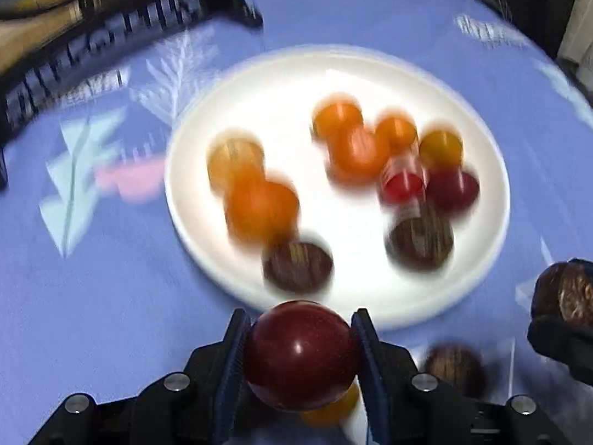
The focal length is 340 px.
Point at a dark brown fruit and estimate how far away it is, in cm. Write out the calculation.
Position in the image: (296, 267)
Opposite edges: (263, 260), (331, 273)
Apparent size = sqrt((331 - 263)^2 + (273 - 260)^2) = 69 px
Physical size ≈ 4.0 cm
Distance = focal length * physical size / apparent size = 340 * 4.0 / 69 = 19.7 cm
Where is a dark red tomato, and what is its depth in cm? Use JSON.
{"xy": [302, 354], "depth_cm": 9.3}
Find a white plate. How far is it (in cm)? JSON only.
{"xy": [269, 96], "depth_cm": 28.5}
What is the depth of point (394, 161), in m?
0.251
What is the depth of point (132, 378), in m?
0.186
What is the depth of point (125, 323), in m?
0.203
